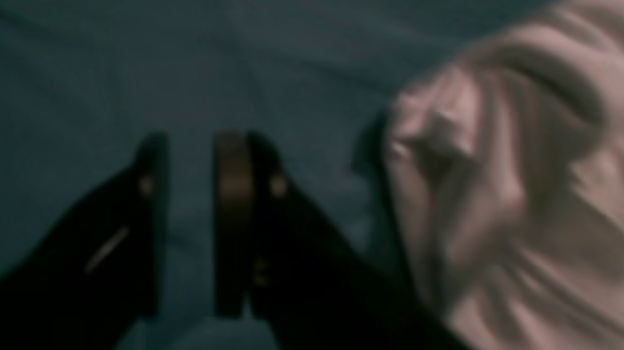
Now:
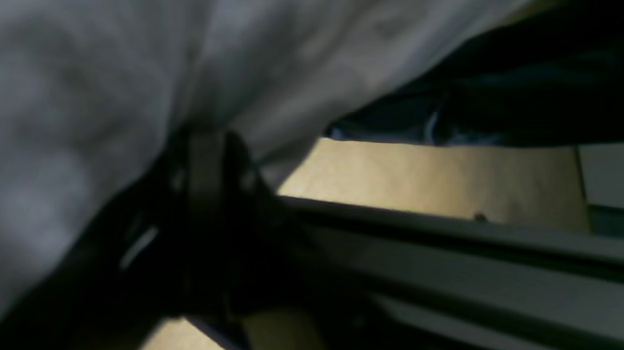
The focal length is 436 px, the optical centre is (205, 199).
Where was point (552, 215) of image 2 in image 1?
out of view
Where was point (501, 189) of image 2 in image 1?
out of view
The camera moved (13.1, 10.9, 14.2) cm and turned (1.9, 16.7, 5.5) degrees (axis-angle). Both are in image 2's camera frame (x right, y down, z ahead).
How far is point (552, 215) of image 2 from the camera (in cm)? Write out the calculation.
In image 1: out of view, so can't triangulate
Depth by eye ≈ 234.6 cm
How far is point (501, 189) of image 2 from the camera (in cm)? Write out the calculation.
In image 1: out of view, so can't triangulate
Depth by eye ≈ 198.1 cm
